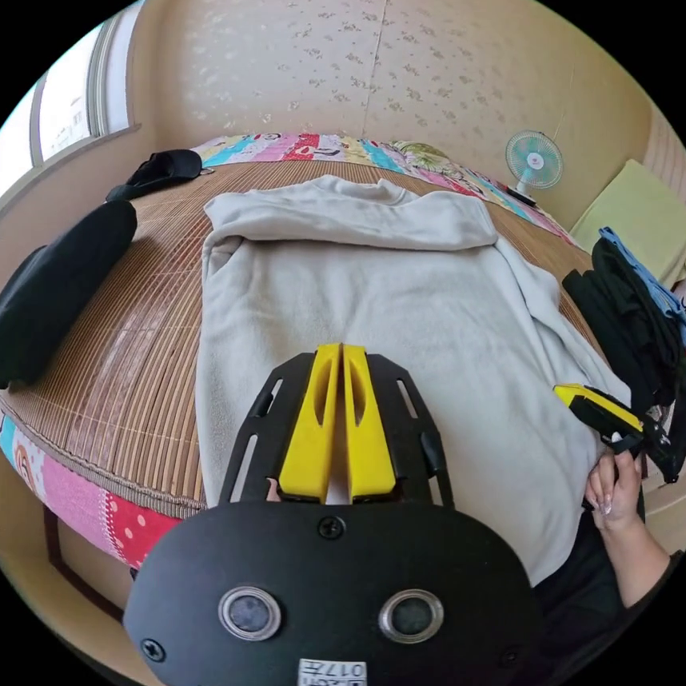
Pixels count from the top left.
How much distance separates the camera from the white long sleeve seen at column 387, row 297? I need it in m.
0.255
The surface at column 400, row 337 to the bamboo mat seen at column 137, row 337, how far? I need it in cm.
29.1
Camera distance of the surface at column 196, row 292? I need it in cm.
23.9
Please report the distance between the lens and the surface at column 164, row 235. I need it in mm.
321
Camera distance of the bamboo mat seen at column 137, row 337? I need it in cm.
19.3
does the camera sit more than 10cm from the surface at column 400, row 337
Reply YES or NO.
YES
